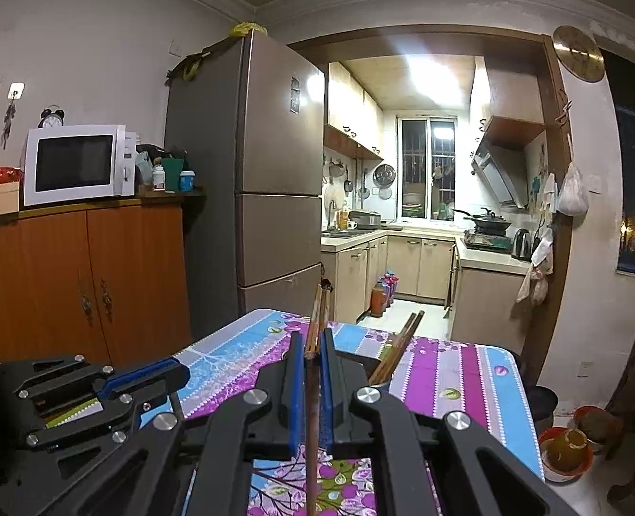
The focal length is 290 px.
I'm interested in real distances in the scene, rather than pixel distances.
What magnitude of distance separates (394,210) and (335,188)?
0.899 metres

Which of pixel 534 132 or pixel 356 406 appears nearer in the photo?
pixel 356 406

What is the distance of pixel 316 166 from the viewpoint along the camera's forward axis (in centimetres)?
139.1

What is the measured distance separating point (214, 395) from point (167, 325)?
2.231 ft

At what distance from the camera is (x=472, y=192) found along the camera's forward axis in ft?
10.086

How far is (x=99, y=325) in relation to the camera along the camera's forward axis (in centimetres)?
75.0

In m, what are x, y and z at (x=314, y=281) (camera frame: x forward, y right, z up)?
(1.480, -0.013, -0.118)

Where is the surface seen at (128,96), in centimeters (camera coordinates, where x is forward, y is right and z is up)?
(100.8, -88.8, 78.3)

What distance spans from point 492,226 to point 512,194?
0.305 m

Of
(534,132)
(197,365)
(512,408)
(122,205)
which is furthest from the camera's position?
(534,132)

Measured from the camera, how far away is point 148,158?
3.175 ft

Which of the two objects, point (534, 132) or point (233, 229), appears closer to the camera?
point (233, 229)

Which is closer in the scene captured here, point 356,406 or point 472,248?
point 356,406

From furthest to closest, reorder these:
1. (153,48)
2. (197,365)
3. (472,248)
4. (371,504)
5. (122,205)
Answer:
(472,248) → (153,48) → (122,205) → (197,365) → (371,504)

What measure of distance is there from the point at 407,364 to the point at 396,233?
104.86 inches

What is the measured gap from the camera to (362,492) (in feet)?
0.922

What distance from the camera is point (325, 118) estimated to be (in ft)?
6.358

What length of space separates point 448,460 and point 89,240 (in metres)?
1.003

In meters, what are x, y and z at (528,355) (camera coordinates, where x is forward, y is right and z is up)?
(1.328, 1.273, -0.569)

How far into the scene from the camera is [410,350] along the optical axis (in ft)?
2.167

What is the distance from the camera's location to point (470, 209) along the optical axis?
10.226 ft

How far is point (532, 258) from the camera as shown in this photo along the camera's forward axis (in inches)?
49.10

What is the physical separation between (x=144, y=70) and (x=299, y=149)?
3.055 ft
